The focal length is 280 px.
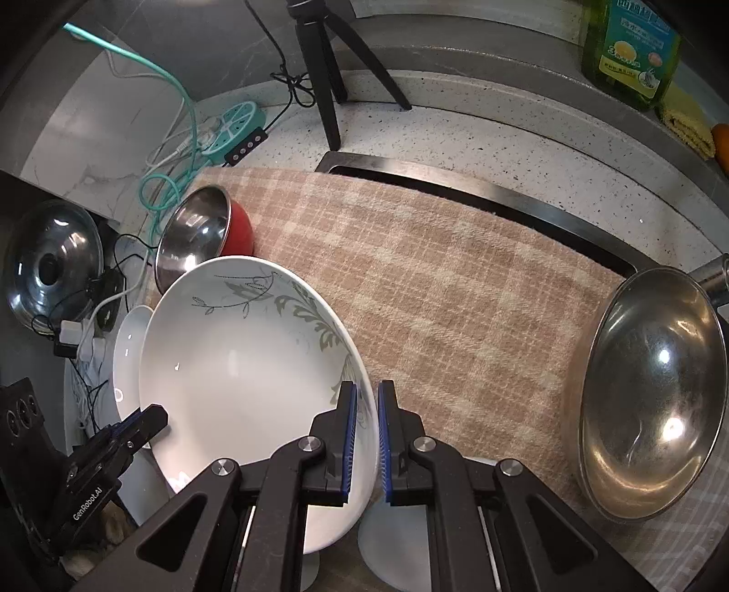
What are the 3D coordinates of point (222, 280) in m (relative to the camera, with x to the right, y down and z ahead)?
(-0.085, -0.021, 0.151)

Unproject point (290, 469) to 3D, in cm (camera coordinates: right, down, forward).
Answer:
(-2.0, 4.1, 6.5)

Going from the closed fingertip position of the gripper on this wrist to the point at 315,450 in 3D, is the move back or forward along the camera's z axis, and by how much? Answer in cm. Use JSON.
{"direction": "back", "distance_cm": 5.6}

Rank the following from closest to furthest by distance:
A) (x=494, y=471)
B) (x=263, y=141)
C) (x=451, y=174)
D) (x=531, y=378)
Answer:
(x=494, y=471) → (x=531, y=378) → (x=451, y=174) → (x=263, y=141)

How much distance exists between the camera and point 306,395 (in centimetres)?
14.7

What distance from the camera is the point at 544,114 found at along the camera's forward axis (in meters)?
0.188

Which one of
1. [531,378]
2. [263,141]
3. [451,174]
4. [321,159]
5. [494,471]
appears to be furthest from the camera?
[263,141]

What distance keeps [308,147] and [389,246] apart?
0.204 meters

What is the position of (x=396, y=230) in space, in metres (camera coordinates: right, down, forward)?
(0.024, -0.067, 0.213)

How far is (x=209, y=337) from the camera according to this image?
16.6cm

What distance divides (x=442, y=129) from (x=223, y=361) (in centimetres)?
30.9

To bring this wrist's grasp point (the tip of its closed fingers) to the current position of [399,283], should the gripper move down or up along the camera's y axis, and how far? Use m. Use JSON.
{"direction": "up", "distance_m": 0.061}

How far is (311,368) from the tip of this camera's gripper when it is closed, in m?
0.036

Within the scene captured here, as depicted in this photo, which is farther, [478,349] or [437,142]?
[437,142]

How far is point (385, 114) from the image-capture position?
278 millimetres

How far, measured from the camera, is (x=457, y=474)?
2.44 inches

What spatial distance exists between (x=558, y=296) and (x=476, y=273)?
6.5 cm

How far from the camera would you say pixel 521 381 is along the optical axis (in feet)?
0.547

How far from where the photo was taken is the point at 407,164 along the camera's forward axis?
0.835 ft

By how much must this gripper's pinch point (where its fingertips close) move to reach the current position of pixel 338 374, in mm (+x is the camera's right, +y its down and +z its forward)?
(-15, -7, 10)

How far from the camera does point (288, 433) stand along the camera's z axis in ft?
0.488

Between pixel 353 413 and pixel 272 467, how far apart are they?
0.040 m

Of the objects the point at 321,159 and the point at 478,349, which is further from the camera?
the point at 321,159

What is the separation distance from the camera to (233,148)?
0.323 m

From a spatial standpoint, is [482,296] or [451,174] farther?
[451,174]

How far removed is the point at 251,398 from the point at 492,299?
17.1 centimetres

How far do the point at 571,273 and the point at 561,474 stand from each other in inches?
5.85
